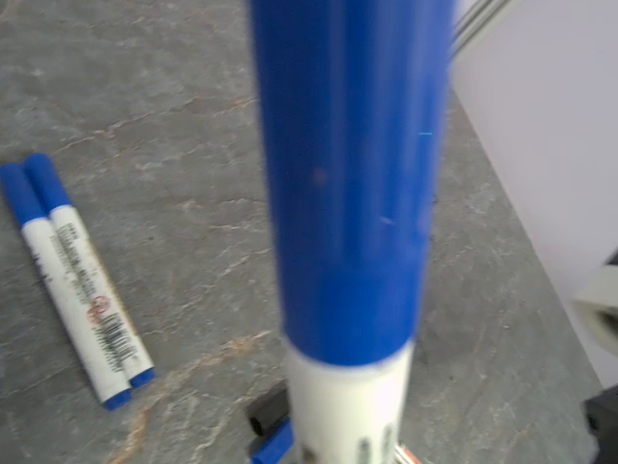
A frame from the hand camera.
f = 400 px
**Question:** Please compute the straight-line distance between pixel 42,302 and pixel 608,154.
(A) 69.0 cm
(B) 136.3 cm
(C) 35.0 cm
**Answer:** A

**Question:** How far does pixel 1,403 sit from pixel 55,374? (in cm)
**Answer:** 2.3 cm

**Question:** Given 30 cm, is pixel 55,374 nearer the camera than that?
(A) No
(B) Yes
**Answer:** B

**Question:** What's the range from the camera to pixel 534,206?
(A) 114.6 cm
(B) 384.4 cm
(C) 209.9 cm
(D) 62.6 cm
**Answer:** D

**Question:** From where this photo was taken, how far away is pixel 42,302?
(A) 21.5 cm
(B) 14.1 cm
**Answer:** A

